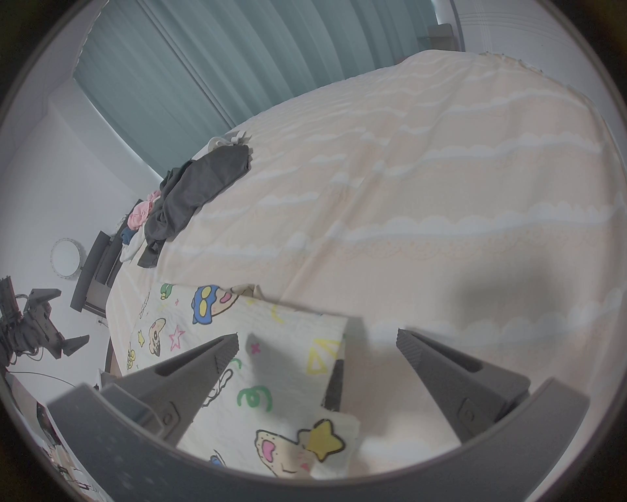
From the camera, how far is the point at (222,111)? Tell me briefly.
It's roughly 109.1 cm from the lens.
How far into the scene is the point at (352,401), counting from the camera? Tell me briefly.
Looks like 8.3 cm.
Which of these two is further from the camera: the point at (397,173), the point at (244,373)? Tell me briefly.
My answer is the point at (397,173).
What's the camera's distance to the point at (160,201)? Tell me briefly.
It's 34.8 cm away.
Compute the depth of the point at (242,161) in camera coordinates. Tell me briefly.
Around 35.2 cm.
